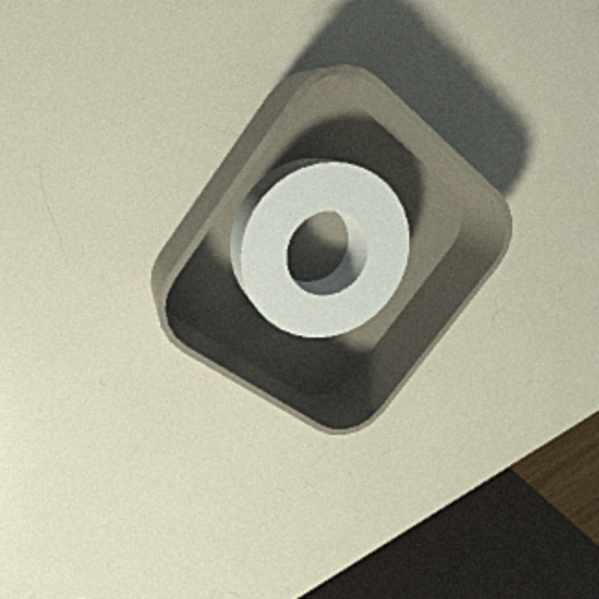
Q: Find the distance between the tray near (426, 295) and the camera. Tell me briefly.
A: The camera is separated from the tray near (426, 295) by 9.8 in.
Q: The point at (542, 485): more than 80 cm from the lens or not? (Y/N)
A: Y
